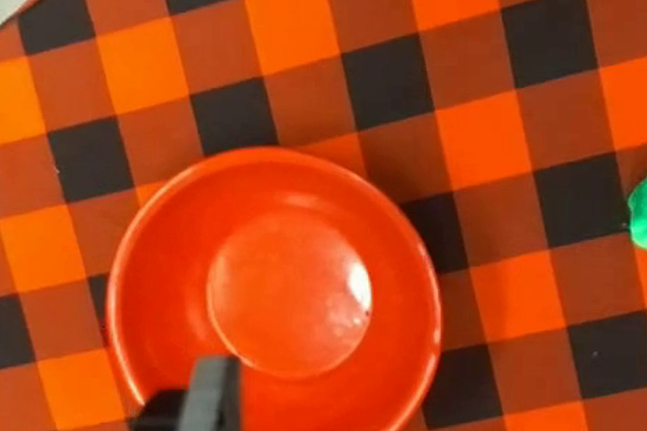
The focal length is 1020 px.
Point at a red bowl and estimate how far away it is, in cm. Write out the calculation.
Position in the image: (271, 265)
Edge pixels: (136, 217), (421, 400)
Span in the image = √((421 − 136)² + (400 − 217)²) = 339 px
True span ≈ 16.7 cm
Distance = focal length × true span / span in the image = 1020 × 16.7 / 339 = 50.2 cm
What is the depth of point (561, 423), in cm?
53.2
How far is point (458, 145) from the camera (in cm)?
51.8
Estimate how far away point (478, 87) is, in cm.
51.2
